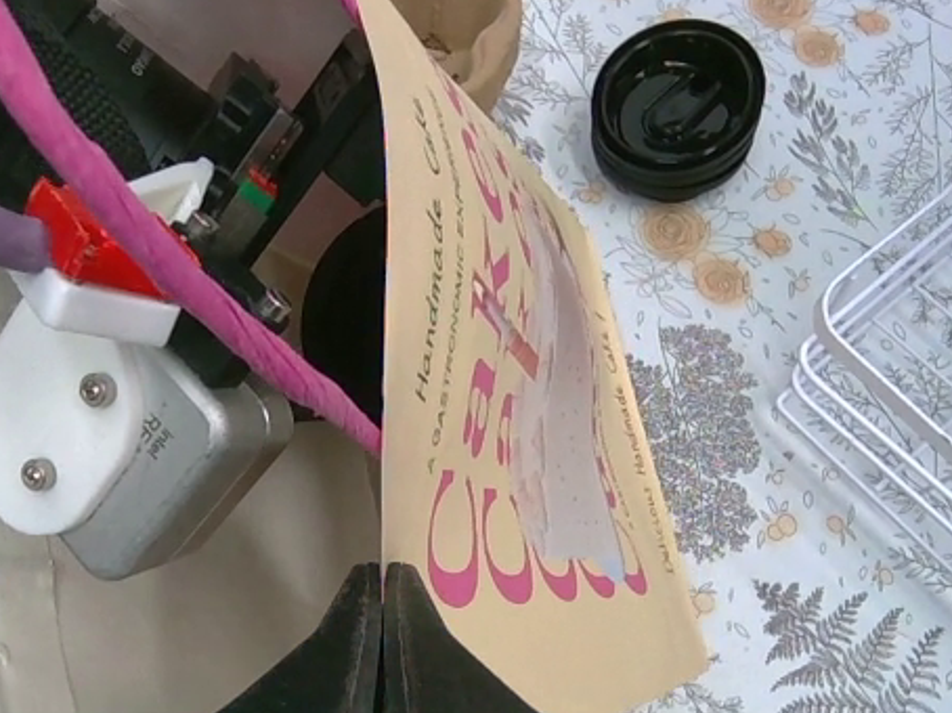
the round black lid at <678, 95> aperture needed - 8.8 centimeters.
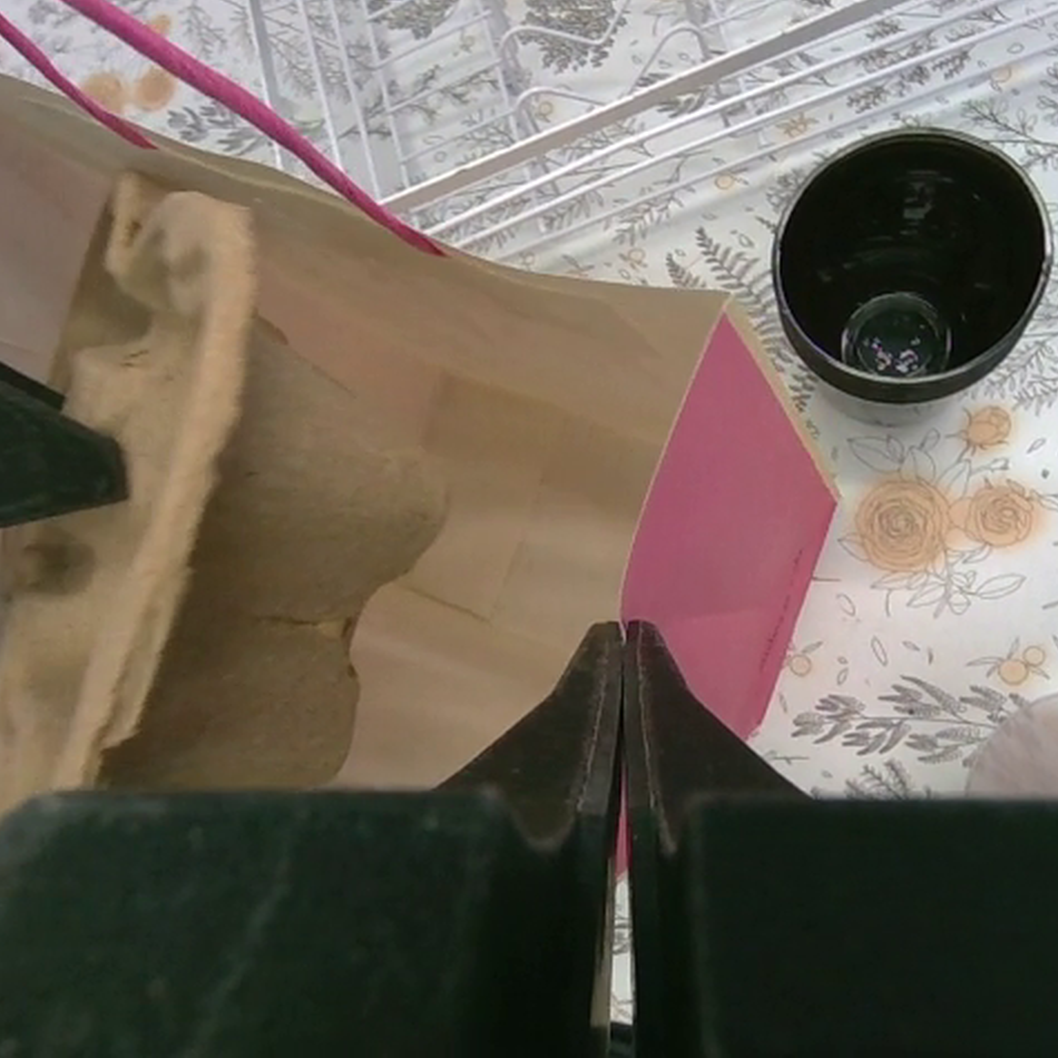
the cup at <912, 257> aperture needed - 9.1 centimeters.
